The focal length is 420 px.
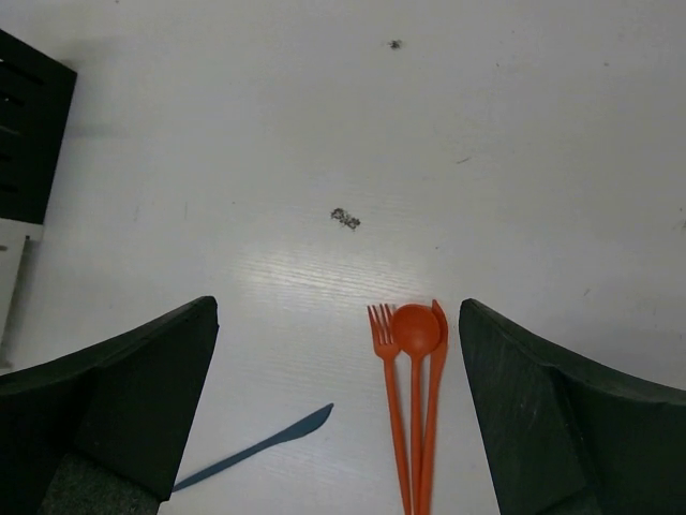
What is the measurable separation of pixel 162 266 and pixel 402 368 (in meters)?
0.268

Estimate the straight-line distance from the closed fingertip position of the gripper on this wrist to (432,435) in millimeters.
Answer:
237

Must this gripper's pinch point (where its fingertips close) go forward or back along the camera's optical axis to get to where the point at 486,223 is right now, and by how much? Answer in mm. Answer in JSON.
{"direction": "forward", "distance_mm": 198}

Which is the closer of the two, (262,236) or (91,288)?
(262,236)

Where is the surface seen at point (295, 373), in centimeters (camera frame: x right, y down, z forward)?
(-5.2, 10.8, 38.1)

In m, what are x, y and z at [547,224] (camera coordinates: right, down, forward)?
(0.155, -0.024, 0.333)

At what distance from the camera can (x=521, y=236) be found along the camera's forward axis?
337mm

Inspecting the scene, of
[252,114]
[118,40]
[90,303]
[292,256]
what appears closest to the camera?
[292,256]

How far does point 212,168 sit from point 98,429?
1.259 ft

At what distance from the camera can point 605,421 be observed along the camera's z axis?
0.206 ft

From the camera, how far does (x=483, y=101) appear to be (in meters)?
0.359

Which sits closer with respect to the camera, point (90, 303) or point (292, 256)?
point (292, 256)

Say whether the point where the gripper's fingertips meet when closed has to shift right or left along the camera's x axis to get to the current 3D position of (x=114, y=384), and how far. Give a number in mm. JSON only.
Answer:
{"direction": "left", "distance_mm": 43}

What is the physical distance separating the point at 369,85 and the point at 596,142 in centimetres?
20.0

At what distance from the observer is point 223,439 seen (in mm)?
395

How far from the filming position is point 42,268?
0.486m

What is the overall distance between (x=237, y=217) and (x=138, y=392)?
1.098 ft

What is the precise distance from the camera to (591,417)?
0.218 feet

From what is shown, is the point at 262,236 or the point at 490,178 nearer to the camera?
the point at 490,178

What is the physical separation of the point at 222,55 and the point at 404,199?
25.8 cm

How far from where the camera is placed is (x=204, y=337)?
0.138 metres

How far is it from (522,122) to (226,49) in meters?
0.311

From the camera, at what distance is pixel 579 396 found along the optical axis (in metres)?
0.070

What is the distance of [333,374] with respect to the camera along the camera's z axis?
0.371 metres

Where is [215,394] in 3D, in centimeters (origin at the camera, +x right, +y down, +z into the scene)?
(-13.1, 13.4, 40.2)

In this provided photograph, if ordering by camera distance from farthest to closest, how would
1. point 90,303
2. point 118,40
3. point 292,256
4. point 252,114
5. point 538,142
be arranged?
point 118,40
point 90,303
point 252,114
point 292,256
point 538,142

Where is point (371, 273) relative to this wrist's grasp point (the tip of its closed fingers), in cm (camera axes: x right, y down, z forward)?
(2.2, -0.3, 22.2)
